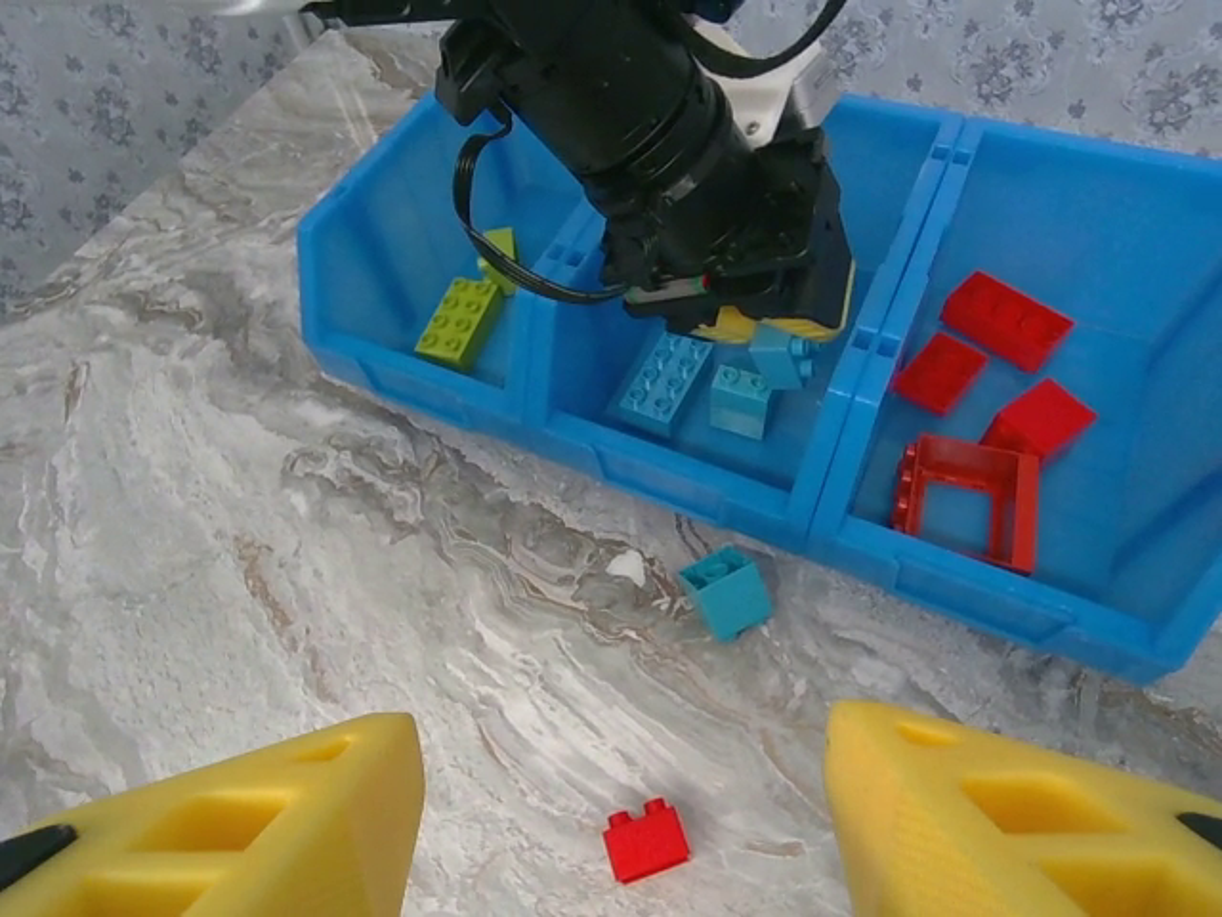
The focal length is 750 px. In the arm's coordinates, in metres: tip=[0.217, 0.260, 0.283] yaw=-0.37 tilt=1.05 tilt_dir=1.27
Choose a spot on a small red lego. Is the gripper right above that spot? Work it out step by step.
Small red lego: at (648, 837)
Where the gripper would land: (697, 900)
Offset right in the picture ≈ -0.016 m
Offset up in the picture ≈ 0.020 m
Picture right, in the arm's axes = (cos(yaw), sin(yaw)) = (cos(-0.37), sin(-0.37)) = (0.932, -0.362)
Picture up, in the arm's axes = (-sin(yaw), cos(yaw)) = (0.362, 0.932)
Move = offset right * picture right + offset up * picture up = -0.016 * (0.932, -0.362) + 0.020 * (0.362, 0.932) = (-0.008, 0.024) m
Goal = tip + move = (0.217, 0.260) + (-0.008, 0.024) = (0.209, 0.284) m
Length of the move = sqrt((-0.008)^2 + 0.024^2) = 0.025 m
Lined up (within 0.02 m)? 0.025 >= 0.02, so no
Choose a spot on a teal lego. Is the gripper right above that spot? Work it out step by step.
Teal lego: at (726, 591)
Where the gripper would land: (697, 900)
Offset right in the picture ≈ 0.024 m
Offset up in the picture ≈ 0.125 m
Picture right, in the arm's axes = (cos(yaw), sin(yaw)) = (cos(-0.37), sin(-0.37)) = (0.932, -0.362)
Picture up, in the arm's axes = (-sin(yaw), cos(yaw)) = (0.362, 0.932)
Move = offset right * picture right + offset up * picture up = 0.024 * (0.932, -0.362) + 0.125 * (0.362, 0.932) = (0.068, 0.108) m
Goal = tip + move = (0.217, 0.260) + (0.068, 0.108) = (0.285, 0.368) m
Length of the move = sqrt(0.068^2 + 0.108^2) = 0.128 m
Lined up (within 0.02 m)? 0.128 >= 0.02, so no
